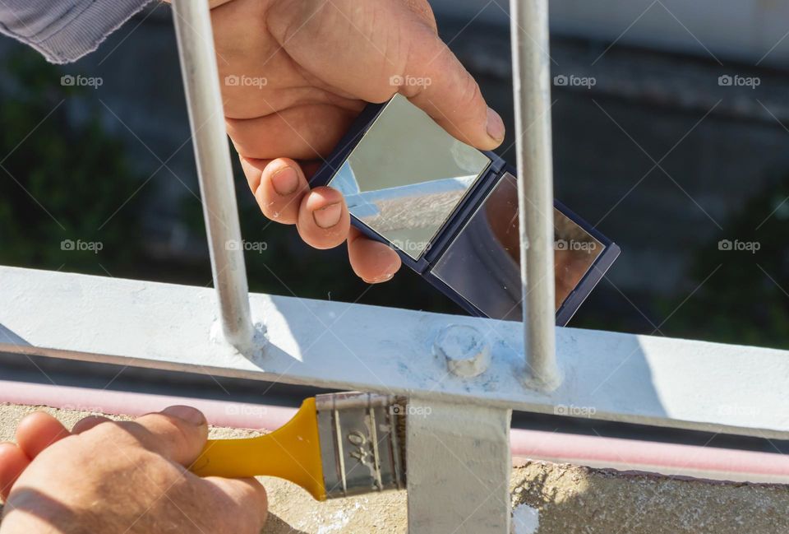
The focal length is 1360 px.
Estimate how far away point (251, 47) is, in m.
0.784
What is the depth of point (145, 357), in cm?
52.9
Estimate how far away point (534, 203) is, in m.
0.478
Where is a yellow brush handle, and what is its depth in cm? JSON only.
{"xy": [270, 454], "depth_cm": 55.9}
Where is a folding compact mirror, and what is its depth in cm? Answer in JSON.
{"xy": [453, 213], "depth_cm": 70.1}
